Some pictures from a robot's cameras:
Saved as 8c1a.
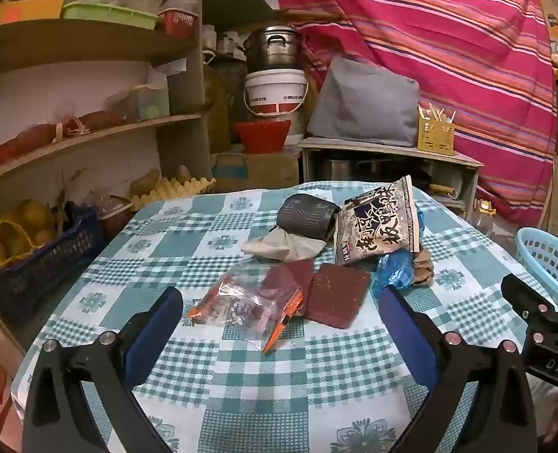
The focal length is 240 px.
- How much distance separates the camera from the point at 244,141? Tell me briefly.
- Roughly 89.2 cm.
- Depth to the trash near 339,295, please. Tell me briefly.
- Somewhere near 23.9 cm.
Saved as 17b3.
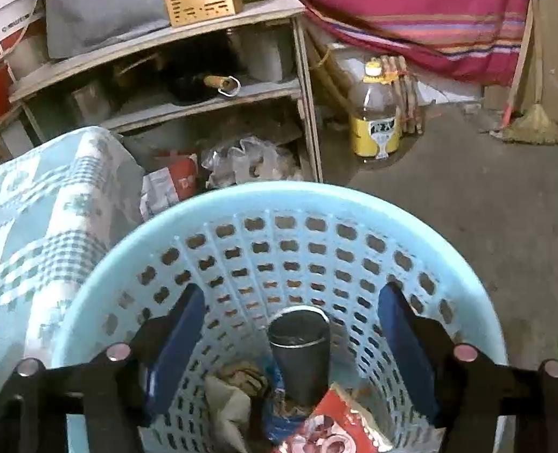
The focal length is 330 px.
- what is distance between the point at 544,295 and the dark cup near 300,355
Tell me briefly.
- Somewhere around 72.9 cm.
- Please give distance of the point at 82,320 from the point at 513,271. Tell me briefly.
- 88.3 cm
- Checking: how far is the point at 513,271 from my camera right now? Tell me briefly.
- The camera is 68.6 cm from the point at 513,271.
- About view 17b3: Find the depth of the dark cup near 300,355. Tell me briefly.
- It's about 26.6 cm away.
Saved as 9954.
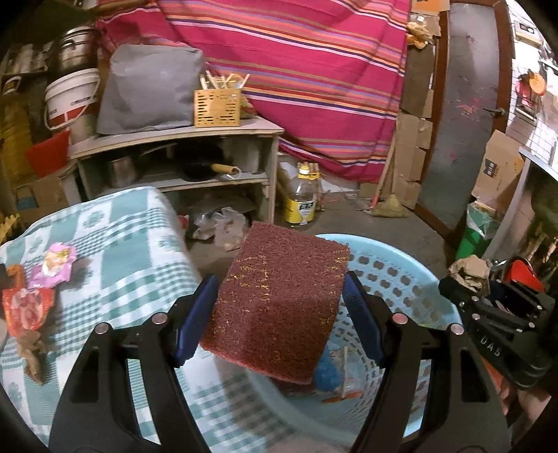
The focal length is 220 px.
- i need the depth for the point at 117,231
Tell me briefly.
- The depth is 27.2 cm.
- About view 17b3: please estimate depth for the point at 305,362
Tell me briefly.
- The point at 305,362 sits about 26.7 cm away.
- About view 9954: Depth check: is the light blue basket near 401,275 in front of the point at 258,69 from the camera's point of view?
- Yes
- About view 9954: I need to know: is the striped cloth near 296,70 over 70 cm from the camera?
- Yes
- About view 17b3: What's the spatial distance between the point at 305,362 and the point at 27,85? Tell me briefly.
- I get 93.4 cm.
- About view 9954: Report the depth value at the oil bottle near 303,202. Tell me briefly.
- Looks like 105.9 cm.
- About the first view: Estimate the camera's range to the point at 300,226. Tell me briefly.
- It's about 33.6 cm away.
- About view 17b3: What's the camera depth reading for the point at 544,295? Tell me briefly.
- 61.5 cm from the camera.
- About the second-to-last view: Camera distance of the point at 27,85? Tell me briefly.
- It's 64.3 cm away.
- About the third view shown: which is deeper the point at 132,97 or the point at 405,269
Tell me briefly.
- It would be the point at 132,97.
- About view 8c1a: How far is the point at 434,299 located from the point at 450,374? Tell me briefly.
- Straight line: 22.7 cm.
